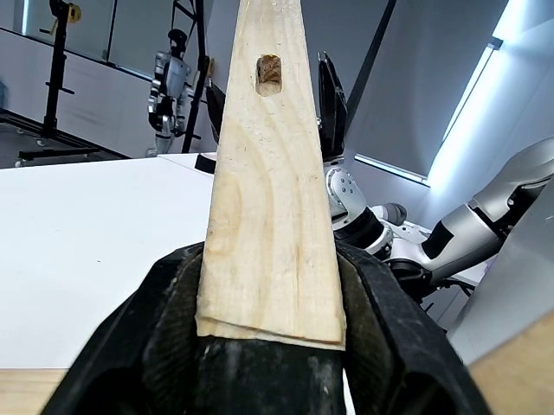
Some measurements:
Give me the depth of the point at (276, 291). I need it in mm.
69 mm.
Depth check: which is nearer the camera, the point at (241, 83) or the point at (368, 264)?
The point at (368, 264).
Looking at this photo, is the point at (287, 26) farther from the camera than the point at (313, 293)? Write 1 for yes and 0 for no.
1
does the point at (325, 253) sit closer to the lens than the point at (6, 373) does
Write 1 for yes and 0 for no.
1
